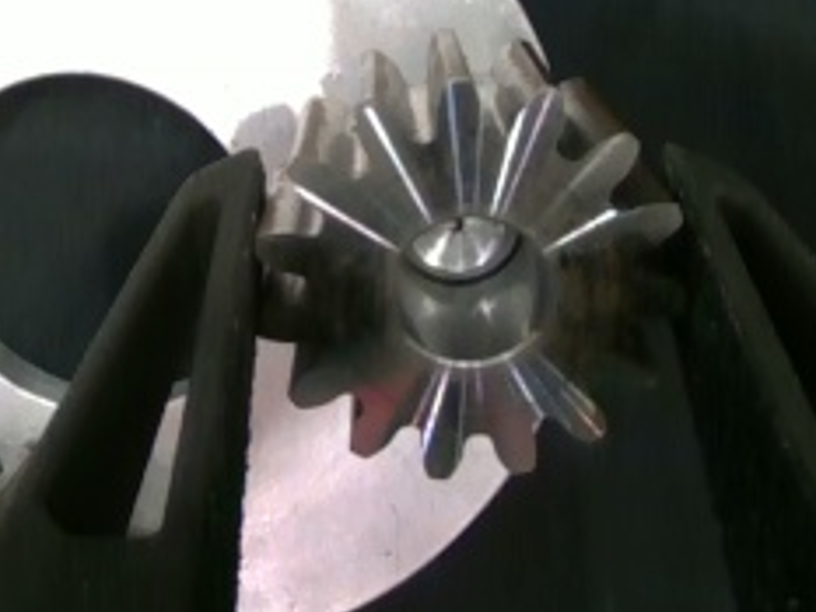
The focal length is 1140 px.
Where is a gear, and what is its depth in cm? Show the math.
Position in the image: (450, 239)
Edges: (394, 439), (531, 54)
Size in pixels = √((531 - 394)² + (439 - 54)²) = 409 px
True size ≈ 4.2 cm
Distance from the camera = focal length × true size / size in pixels = 1140 × 4.2 / 409 = 11.7 cm
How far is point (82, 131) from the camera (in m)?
0.163
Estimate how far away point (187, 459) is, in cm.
8.1
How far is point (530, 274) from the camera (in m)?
0.107
